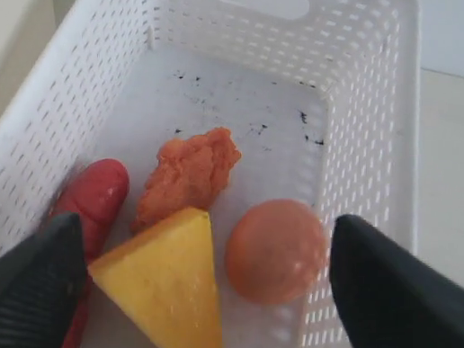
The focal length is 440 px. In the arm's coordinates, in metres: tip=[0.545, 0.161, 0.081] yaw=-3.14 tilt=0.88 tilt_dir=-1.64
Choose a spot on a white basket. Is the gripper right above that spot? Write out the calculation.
White basket: pixel (352, 41)
Going straight down, the gripper lands at: (192, 284)
Offset right in the picture ~ 0.084 m
Offset up in the picture ~ 0.129 m
Picture right, in the arm's axes = (cos(yaw), sin(yaw)) = (cos(-3.14), sin(-3.14)) = (-1.000, -0.002)
Picture up, in the arm's axes = (-sin(yaw), cos(yaw)) = (0.002, -1.000)
Move = offset right * picture right + offset up * picture up = 0.084 * (-1.000, -0.002) + 0.129 * (0.002, -1.000) = (-0.084, -0.129) m
Target = tip + move = (0.545, 0.161) + (-0.084, -0.129) = (0.461, 0.032) m
Length of the move = sqrt((-0.084)**2 + (-0.129)**2) = 0.154 m
Lined up (within 0.02 m)? 0.154 >= 0.02, so no
